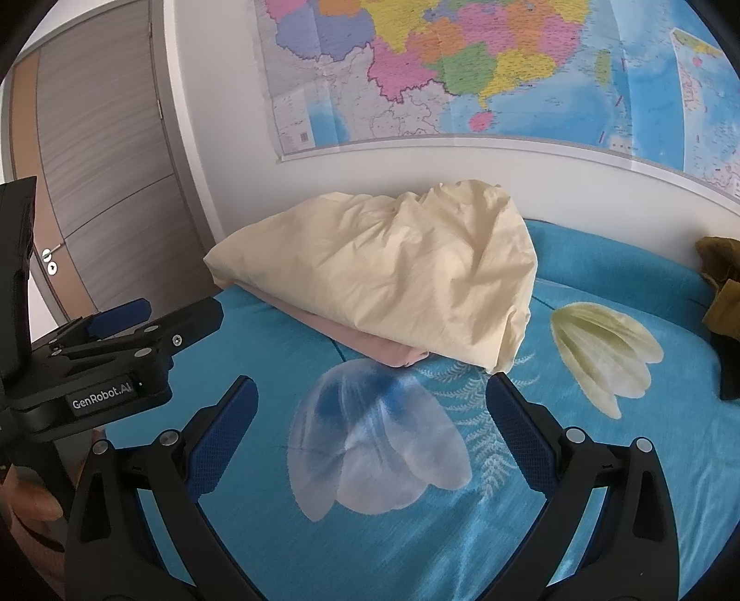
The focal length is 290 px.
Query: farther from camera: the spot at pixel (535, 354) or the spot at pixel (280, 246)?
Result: the spot at pixel (280, 246)
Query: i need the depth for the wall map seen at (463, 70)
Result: 21.4 centimeters
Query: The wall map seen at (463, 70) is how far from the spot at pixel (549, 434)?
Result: 33.2 centimeters
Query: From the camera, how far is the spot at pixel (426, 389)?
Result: 20.6 centimeters
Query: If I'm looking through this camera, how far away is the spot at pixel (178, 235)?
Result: 100.9 centimeters
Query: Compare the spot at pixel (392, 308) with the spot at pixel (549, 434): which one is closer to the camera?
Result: the spot at pixel (549, 434)
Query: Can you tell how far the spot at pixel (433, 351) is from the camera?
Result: 18.7 centimeters
